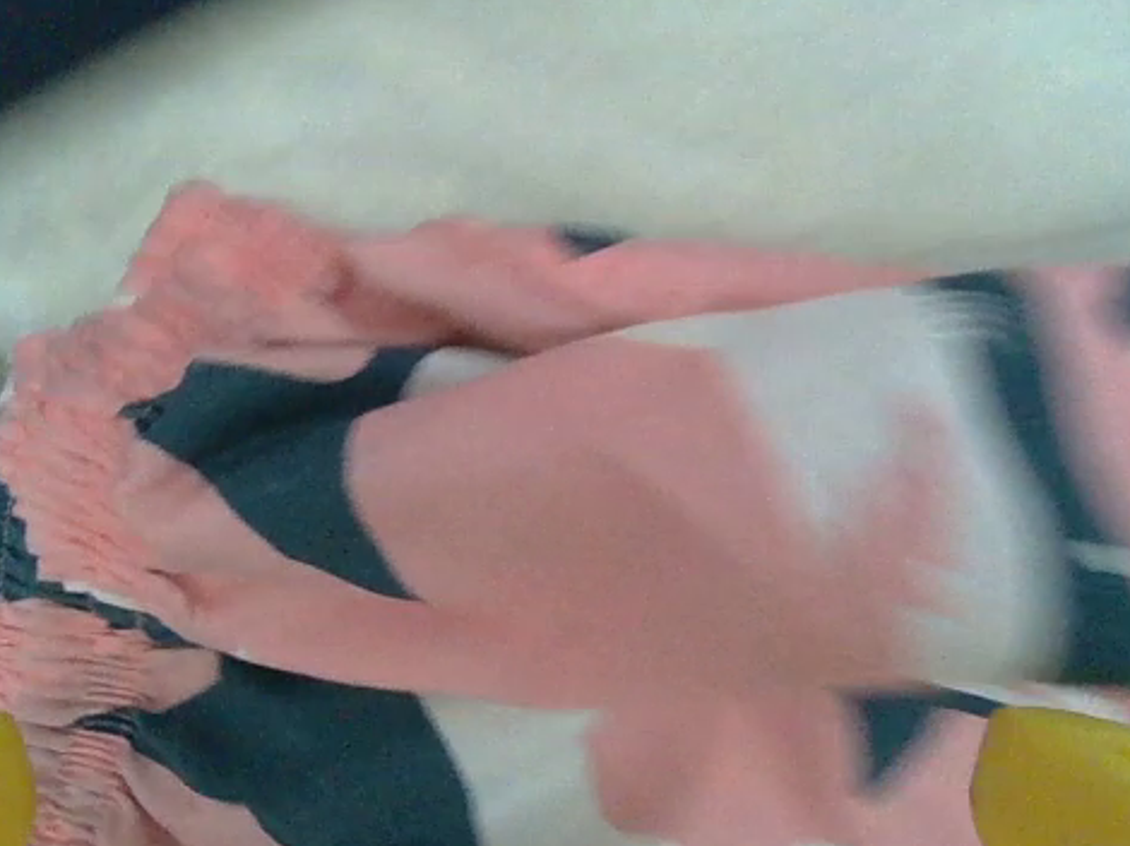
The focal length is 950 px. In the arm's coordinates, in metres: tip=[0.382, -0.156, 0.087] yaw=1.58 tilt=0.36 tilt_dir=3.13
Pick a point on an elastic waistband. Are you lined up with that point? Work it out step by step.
Elastic waistband: pixel (49, 546)
Spot straight below the gripper: (496, 609)
Gap right in the picture ≈ -0.070 m
Gap up in the picture ≈ 0.009 m
Picture right, in the arm's axes = (cos(yaw), sin(yaw)) = (cos(1.58), sin(1.58)) = (-0.009, 1.000)
Picture up, in the arm's axes = (-sin(yaw), cos(yaw)) = (-1.000, -0.009)
Move = gap right × picture right + gap up × picture up = -0.070 × (-0.009, 1.000) + 0.009 × (-1.000, -0.009) = (-0.008, -0.070) m
New position = tip + move = (0.382, -0.156) + (-0.008, -0.070) = (0.374, -0.226) m
Distance to move = √((-0.008)² + (-0.070)²) = 0.070 m
Lined up (within 0.02 m)? 0.070 ≥ 0.02, so no
